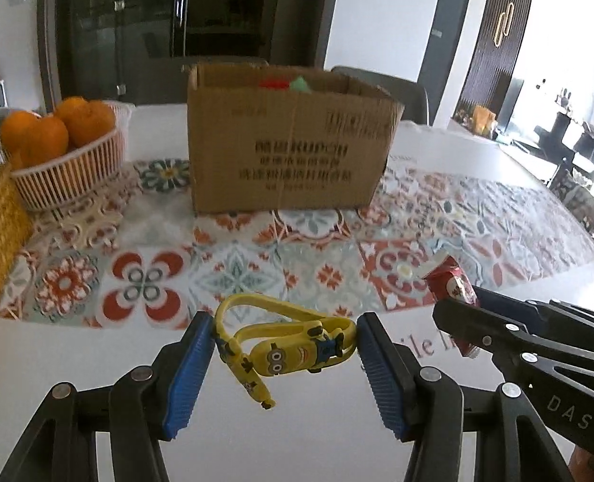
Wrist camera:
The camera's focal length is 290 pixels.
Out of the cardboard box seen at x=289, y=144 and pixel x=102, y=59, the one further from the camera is pixel x=102, y=59.
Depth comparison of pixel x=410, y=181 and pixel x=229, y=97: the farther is pixel x=410, y=181.
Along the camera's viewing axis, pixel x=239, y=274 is 28.1 cm out.
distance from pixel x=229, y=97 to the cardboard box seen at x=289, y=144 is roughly 8.1 cm
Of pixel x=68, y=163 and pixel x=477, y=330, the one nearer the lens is pixel x=477, y=330.
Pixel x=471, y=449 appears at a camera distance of 17.3 cm.
